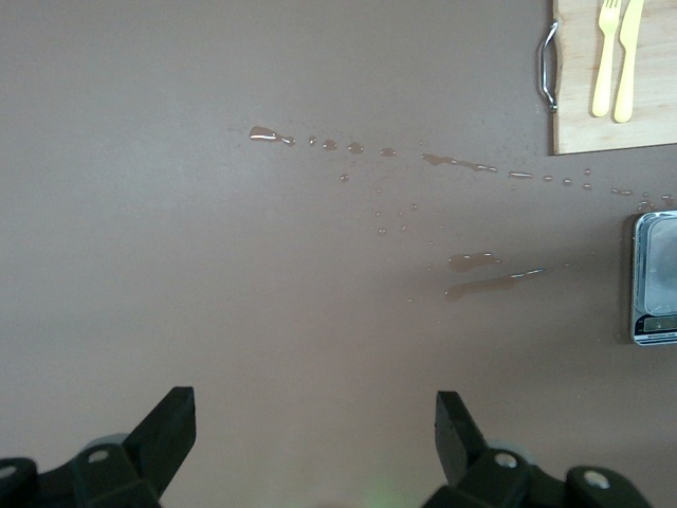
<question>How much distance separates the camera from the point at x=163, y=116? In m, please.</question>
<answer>I'd estimate 0.572m.</answer>
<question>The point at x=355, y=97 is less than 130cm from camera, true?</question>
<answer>yes</answer>
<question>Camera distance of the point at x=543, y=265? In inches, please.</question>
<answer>Depth: 24.3in.</answer>
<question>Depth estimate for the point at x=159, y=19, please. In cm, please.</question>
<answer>54.8cm.</answer>
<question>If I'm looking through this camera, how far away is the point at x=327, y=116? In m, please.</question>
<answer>Around 0.574m.</answer>
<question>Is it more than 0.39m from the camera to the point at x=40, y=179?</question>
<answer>yes</answer>
